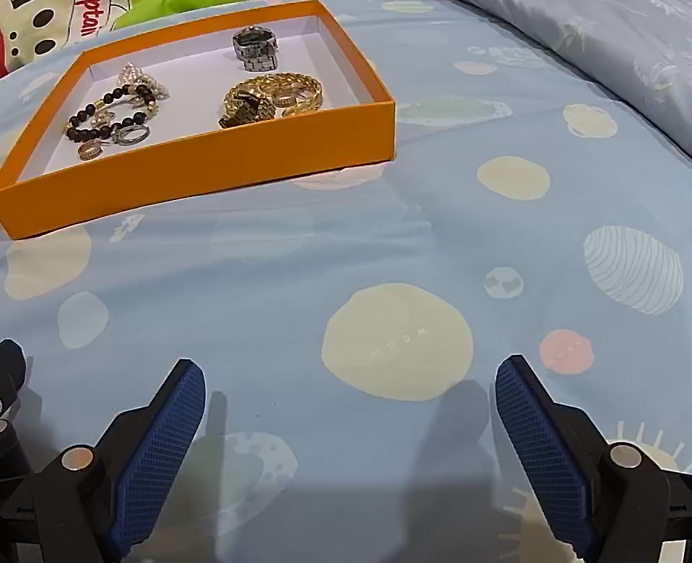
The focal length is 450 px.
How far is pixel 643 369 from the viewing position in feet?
0.427

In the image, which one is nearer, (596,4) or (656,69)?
(656,69)

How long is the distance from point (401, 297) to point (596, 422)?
80 mm

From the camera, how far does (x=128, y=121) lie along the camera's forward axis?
248mm

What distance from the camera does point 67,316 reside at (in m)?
0.159

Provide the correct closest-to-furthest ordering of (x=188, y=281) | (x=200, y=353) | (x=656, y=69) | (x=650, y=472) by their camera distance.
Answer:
(x=650, y=472) → (x=200, y=353) → (x=188, y=281) → (x=656, y=69)

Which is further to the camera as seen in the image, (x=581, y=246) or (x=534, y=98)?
(x=534, y=98)

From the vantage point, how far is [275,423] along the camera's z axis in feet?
0.430

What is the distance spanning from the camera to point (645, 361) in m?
0.132

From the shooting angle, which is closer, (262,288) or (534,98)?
(262,288)

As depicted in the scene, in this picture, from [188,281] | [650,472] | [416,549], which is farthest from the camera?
[188,281]

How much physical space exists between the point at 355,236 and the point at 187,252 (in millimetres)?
69

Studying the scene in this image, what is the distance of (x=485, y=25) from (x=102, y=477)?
1.371 feet

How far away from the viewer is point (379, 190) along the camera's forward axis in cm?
19.5

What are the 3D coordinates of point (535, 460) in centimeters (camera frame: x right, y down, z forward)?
(4.2, 4.1, 8.9)

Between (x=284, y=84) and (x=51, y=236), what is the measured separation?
0.163 metres

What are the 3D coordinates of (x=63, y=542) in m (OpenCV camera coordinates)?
(-0.044, 0.042, 0.052)

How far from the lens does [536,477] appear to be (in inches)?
3.43

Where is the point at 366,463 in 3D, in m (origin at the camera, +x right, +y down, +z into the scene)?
(0.006, 0.052, 0.122)

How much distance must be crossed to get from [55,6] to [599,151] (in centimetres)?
55.4

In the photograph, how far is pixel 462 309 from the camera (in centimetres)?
15.2

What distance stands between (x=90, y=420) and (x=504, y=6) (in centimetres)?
41.1

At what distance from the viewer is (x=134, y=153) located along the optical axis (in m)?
0.175
